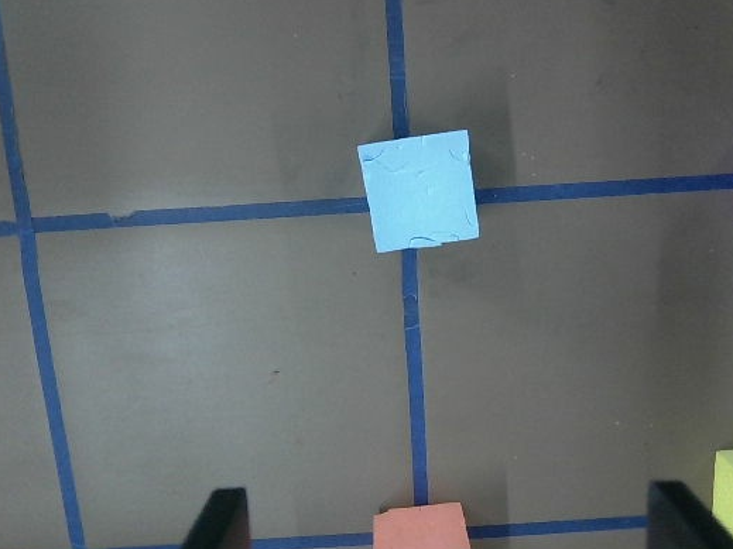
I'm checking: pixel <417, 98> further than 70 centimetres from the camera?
No.
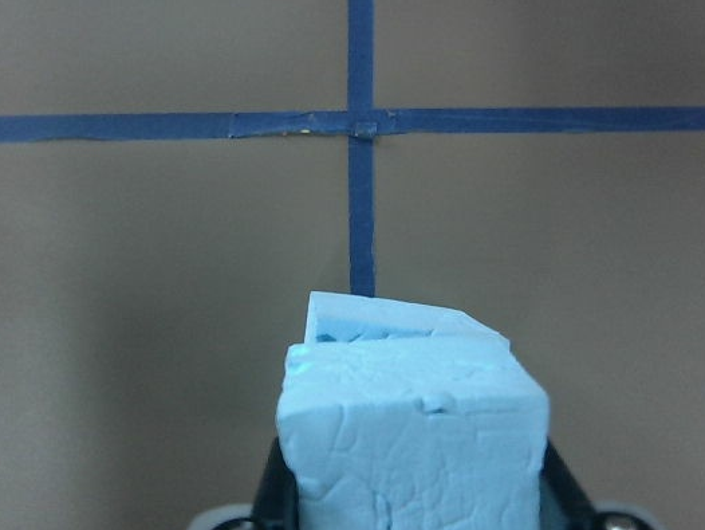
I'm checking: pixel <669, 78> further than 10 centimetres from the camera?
Yes.
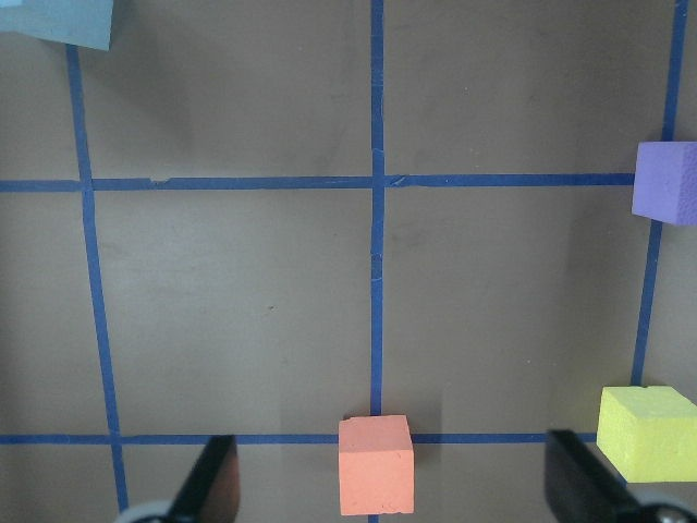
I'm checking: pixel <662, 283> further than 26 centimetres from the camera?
Yes.
